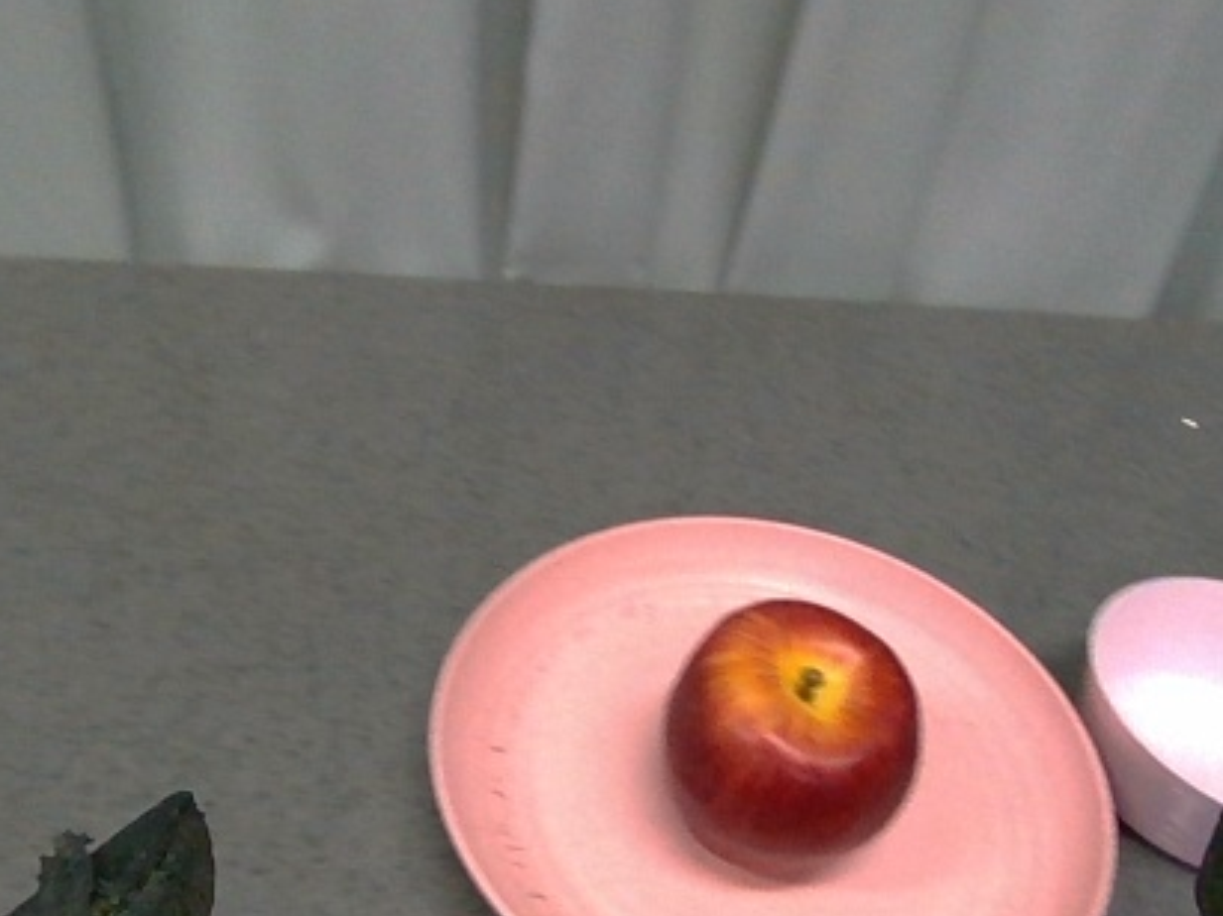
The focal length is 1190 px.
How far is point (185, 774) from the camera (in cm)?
39.5
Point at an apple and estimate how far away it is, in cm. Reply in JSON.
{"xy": [795, 703], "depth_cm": 34.5}
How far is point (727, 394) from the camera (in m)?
0.600
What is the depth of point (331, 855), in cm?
37.7
